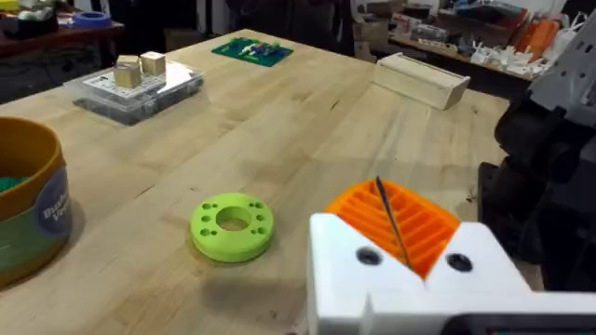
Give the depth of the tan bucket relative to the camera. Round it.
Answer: Roughly 10 inches
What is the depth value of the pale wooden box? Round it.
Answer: Roughly 29 inches
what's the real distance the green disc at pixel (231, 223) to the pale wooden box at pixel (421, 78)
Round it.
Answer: Roughly 22 inches
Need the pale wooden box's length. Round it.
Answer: Roughly 8 inches
